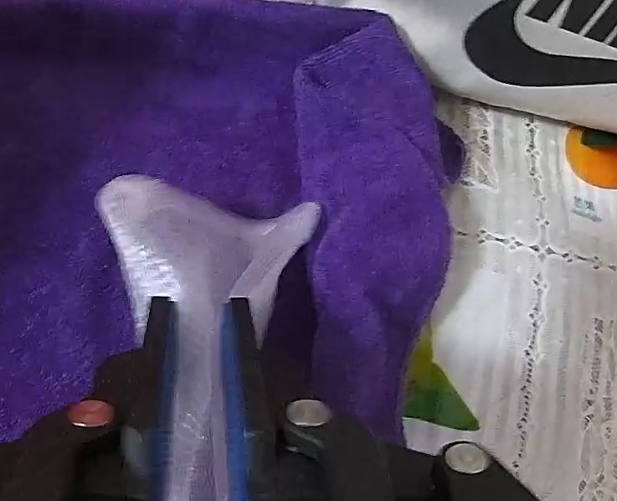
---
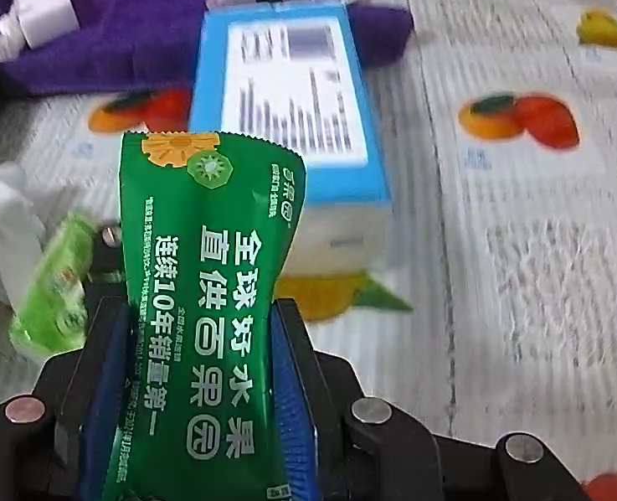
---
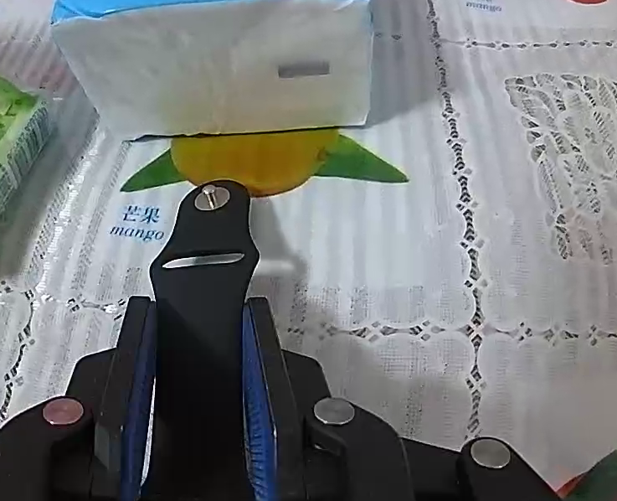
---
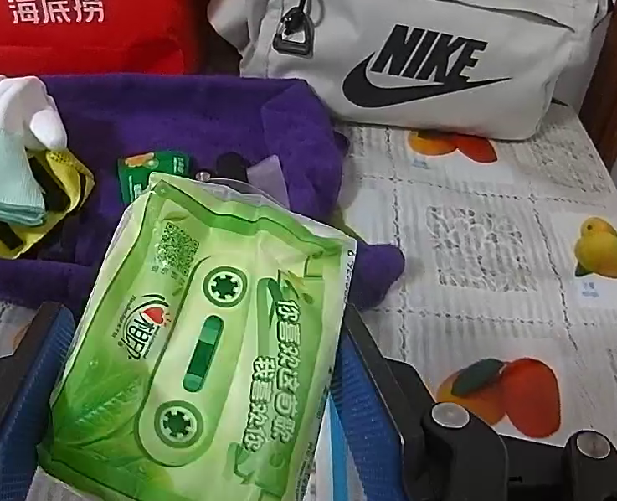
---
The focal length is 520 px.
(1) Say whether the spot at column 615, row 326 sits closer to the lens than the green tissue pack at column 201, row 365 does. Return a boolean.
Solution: False
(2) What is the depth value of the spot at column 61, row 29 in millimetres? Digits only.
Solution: 384
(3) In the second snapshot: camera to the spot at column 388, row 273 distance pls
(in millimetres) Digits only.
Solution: 251
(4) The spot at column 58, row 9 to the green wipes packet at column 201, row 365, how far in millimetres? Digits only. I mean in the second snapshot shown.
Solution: 397
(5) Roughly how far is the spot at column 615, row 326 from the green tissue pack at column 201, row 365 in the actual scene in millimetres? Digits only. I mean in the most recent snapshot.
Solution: 339
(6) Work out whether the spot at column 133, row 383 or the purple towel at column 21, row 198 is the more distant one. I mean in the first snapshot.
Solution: purple towel at column 21, row 198
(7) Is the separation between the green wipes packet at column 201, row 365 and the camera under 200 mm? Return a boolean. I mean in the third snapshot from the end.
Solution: True
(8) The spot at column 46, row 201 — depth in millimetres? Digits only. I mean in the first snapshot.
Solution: 183
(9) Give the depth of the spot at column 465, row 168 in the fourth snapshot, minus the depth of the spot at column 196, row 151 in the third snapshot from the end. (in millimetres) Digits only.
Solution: 287
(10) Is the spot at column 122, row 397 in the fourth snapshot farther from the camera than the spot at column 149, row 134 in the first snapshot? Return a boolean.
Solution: False
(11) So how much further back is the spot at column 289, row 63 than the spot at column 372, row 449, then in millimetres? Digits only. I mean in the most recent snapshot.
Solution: 315
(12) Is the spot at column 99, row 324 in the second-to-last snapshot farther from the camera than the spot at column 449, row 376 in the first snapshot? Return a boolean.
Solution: False
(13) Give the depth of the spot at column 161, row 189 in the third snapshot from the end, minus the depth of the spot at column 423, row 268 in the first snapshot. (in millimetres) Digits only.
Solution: -27
